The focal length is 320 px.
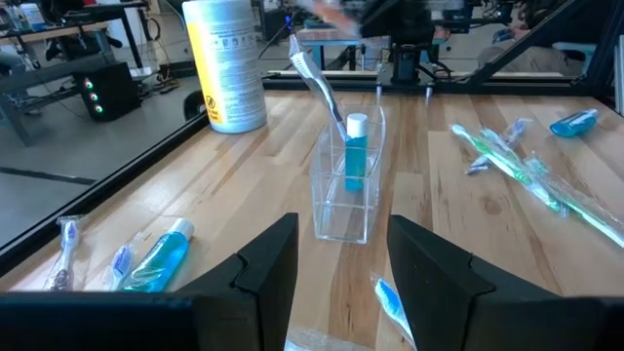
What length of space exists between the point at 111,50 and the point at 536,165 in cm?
386.6

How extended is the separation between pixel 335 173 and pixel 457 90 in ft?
1.37

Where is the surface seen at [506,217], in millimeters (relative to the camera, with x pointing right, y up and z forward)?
(198, -41, 322)

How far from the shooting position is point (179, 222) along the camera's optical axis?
0.34 m

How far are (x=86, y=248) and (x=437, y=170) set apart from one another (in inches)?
16.93

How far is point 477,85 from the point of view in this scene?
0.67 meters

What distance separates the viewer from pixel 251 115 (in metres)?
0.58

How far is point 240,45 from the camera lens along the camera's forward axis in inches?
20.25

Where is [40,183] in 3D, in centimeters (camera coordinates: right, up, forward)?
(-191.6, -3.8, 218.4)

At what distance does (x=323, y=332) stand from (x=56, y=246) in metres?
0.32

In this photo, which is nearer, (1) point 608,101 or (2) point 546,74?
(1) point 608,101

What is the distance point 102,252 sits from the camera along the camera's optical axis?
1.131 feet

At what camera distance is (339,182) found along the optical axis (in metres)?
0.41

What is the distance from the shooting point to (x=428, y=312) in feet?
0.25

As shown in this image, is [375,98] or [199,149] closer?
[199,149]

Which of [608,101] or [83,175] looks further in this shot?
[83,175]

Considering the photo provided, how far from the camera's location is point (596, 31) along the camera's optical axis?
0.61 metres

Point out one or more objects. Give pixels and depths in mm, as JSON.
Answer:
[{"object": "cup", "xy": [347, 185], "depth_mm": 391}, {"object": "teal tube", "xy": [356, 160], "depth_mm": 371}, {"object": "toothbrush", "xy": [317, 83], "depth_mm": 327}]
